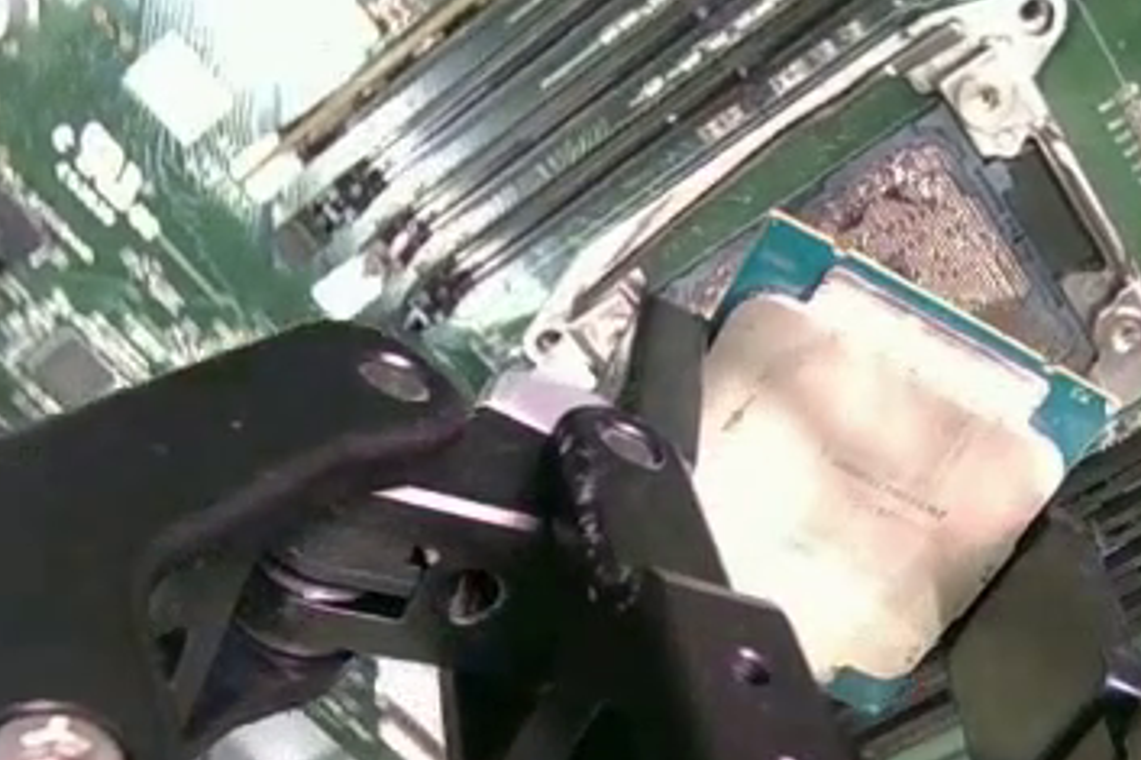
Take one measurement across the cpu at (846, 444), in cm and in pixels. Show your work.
Physical span ~ 4.4 cm
Edge pixels: (710, 337), (996, 564)
Apparent span = sqrt((996 - 710)**2 + (564 - 337)**2) = 365 px
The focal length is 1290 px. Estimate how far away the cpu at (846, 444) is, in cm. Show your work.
Distance = focal length * physical span / apparent span = 1290 * 4.4 / 365 = 15.6 cm
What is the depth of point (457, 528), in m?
0.106
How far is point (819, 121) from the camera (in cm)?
20.0
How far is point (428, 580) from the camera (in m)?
0.107
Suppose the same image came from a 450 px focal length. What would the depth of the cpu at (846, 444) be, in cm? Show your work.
Distance = focal length * physical span / apparent span = 450 * 4.4 / 365 = 5.4 cm
